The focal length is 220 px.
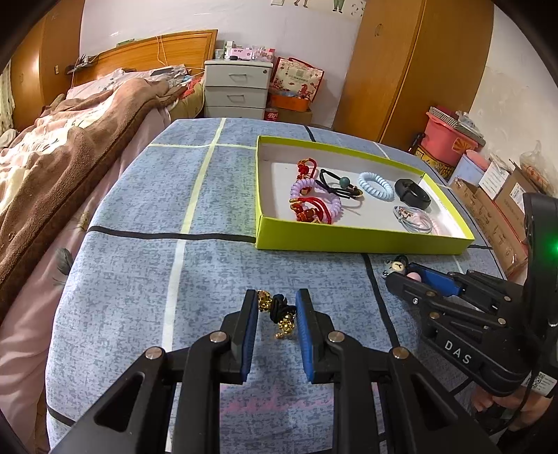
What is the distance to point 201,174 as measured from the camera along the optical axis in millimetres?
219

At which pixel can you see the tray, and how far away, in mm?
[349, 241], 165 mm

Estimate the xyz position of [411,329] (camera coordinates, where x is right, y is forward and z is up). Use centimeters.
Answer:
(10.9, 13.7, -7.2)

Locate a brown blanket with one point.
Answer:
[52,154]

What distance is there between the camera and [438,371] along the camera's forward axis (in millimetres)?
113

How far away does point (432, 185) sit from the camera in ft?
0.878

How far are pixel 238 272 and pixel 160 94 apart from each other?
116.4 centimetres

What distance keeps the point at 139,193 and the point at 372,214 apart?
0.824 feet

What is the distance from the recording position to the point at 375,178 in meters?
0.271

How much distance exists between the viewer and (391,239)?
16.7cm

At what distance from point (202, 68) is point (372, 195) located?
146.5cm

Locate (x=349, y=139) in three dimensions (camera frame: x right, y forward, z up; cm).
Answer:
(14.0, 36.1, 19.2)

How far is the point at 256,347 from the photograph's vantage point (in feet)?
0.395

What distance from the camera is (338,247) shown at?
0.559 ft

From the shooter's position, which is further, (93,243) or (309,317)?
(93,243)

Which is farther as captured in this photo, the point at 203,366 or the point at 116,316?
the point at 116,316

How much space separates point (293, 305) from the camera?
0.129 meters

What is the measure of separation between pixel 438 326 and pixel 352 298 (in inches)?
2.84
